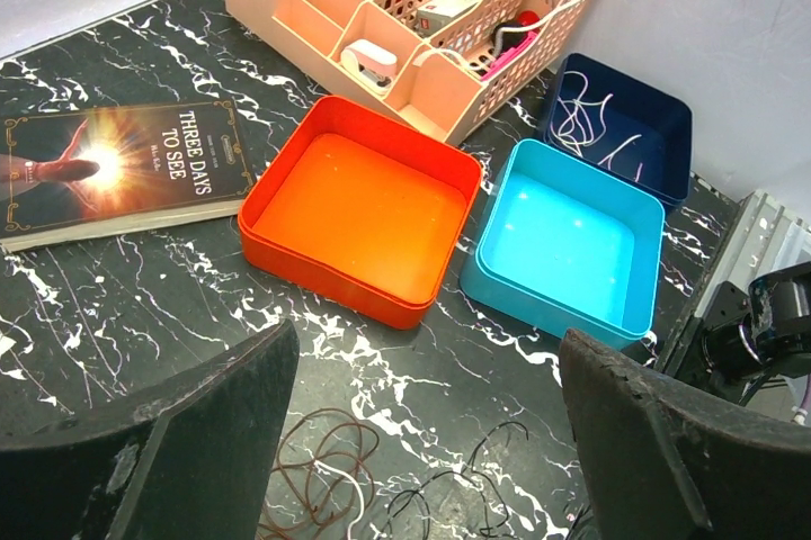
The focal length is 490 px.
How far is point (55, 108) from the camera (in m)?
0.47
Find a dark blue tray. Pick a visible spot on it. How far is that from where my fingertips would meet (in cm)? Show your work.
Where the fingertips would meet: at (423, 332), depth: about 14.9 cm
Dark blue tray: at (670, 118), depth: about 65.7 cm
Forward = object depth - fingertip depth = 65.7 - 14.9 = 50.8 cm
Right of the fingertips: about 32.7 cm
Down from the fingertips: about -23.0 cm
Distance = sqrt(forward^2 + right^2 + down^2) = sqrt(50.8^2 + 32.7^2 + (-23.0)^2) = 64.6 cm
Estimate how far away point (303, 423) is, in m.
0.40
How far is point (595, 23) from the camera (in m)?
0.66
